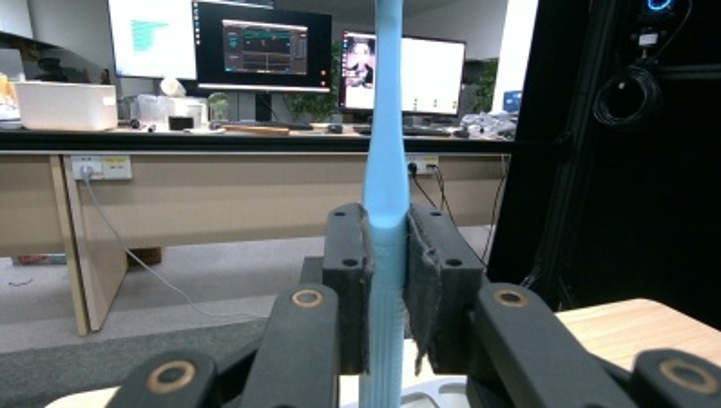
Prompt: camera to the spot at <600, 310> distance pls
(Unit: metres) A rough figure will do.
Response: The spot at <600, 310> sits about 0.57 metres away.

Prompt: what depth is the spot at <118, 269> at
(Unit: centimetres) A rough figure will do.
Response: That's 162 centimetres.

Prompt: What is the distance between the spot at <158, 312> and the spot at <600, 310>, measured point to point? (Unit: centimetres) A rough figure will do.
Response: Close to 149 centimetres.

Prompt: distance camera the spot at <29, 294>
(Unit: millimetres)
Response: Maybe 1539 millimetres.

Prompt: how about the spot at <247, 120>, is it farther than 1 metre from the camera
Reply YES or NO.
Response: YES

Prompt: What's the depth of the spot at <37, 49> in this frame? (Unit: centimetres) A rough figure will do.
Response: The spot at <37, 49> sits about 382 centimetres away.

